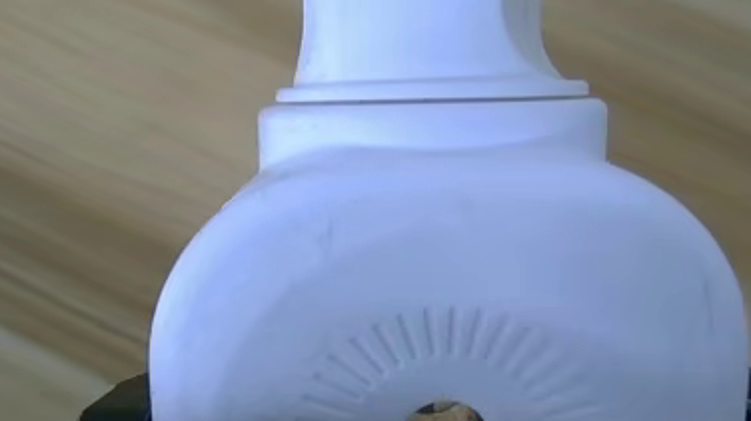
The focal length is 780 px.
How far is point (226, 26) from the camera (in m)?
0.200
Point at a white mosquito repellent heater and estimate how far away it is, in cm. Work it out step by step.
Position in the image: (450, 350)
Opposite edges: (180, 260), (726, 260)
Size in pixels = 726 - 180 = 546 px
Physical size ≈ 5.1 cm
Distance from the camera = focal length × physical size / size in pixels = 780 × 5.1 / 546 = 7.3 cm
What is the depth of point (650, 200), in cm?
7.1
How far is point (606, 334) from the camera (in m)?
0.069
